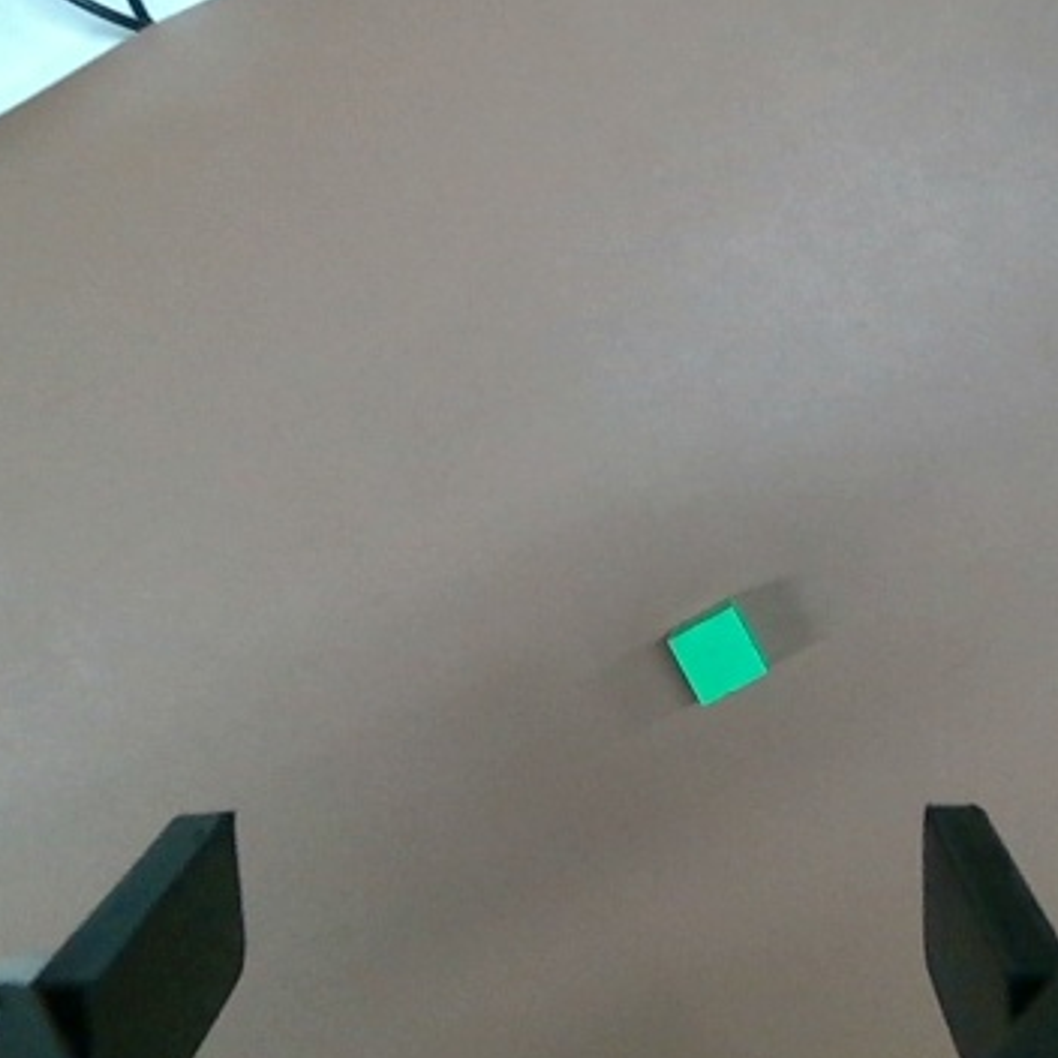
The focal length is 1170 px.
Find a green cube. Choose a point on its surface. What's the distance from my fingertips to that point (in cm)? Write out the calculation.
Where the fingertips would meet: at (583, 831), depth: about 16.4 cm
Green cube: at (716, 650), depth: about 54.3 cm
Forward = object depth - fingertip depth = 54.3 - 16.4 = 37.9 cm
Right of the fingertips: about 3.7 cm
Down from the fingertips: about 5.4 cm
Distance = sqrt(forward^2 + right^2 + down^2) = sqrt(37.9^2 + 3.7^2 + 5.4^2) = 38.5 cm
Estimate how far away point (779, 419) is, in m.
0.572
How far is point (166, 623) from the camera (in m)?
0.598
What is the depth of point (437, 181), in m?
0.583
